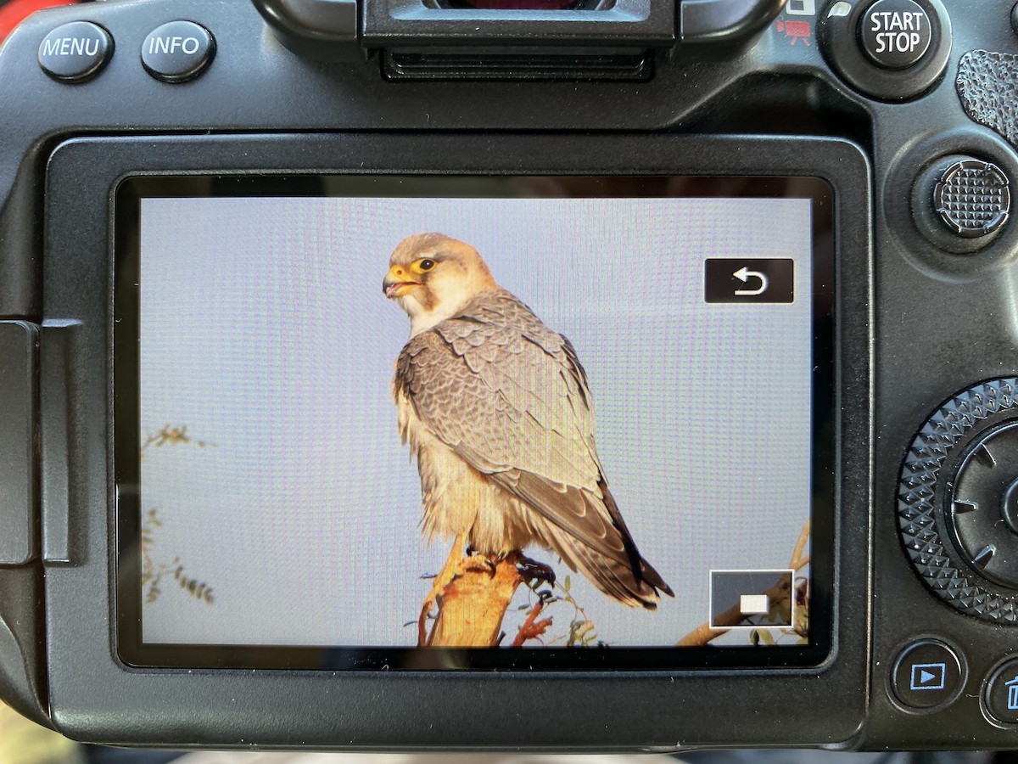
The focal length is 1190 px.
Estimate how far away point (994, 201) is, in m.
0.111
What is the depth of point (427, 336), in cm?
11.3
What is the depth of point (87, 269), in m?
0.113
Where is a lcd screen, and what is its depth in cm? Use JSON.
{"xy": [475, 421], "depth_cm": 11.2}
